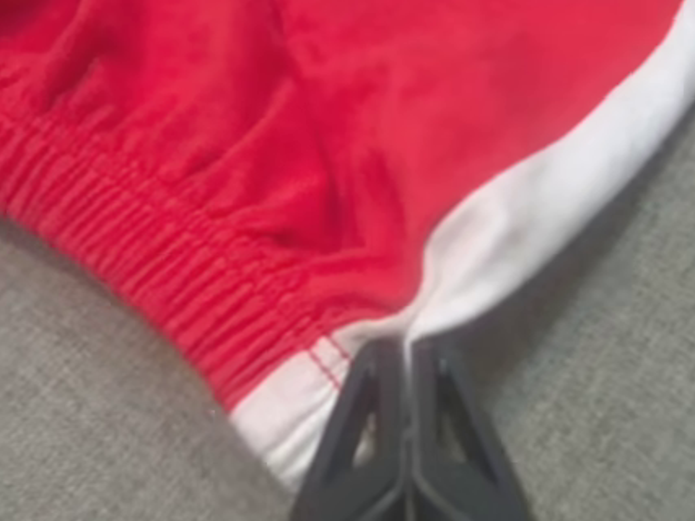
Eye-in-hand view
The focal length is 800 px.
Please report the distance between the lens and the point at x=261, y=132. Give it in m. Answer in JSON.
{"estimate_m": 0.133}
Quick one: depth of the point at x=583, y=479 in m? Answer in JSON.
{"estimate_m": 0.114}
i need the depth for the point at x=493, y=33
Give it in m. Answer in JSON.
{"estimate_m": 0.145}
